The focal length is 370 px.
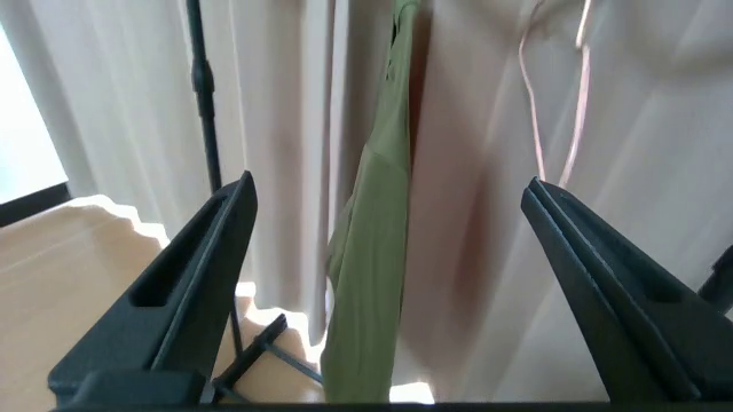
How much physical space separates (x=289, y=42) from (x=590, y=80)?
472 mm

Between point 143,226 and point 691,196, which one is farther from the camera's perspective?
point 143,226

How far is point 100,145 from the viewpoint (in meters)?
1.043

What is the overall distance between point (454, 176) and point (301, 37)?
1.162 ft

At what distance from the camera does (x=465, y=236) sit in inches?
29.02

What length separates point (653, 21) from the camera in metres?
0.472

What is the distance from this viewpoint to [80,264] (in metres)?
1.245

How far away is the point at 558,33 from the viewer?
50.5 cm

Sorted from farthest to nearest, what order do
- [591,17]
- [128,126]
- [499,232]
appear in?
1. [128,126]
2. [499,232]
3. [591,17]

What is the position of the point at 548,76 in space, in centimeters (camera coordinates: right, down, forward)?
(26.7, -19.0, 54.2)

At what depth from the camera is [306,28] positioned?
59.7 centimetres

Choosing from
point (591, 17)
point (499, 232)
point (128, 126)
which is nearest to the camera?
point (591, 17)

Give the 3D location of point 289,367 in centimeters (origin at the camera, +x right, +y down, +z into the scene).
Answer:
(-21.2, 45.0, 102.6)

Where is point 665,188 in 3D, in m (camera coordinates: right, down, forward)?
(0.456, -0.026, 0.560)

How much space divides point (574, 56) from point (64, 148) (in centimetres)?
136.3

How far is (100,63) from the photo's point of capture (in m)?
0.866

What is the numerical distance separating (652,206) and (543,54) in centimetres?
29.9

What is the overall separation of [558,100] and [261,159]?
0.592 m

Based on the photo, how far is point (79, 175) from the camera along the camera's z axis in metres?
1.195

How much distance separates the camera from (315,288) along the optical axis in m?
1.017

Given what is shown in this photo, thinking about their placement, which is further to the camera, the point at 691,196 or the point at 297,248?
the point at 297,248

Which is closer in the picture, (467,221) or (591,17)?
(591,17)

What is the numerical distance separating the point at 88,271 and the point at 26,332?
22.9 centimetres
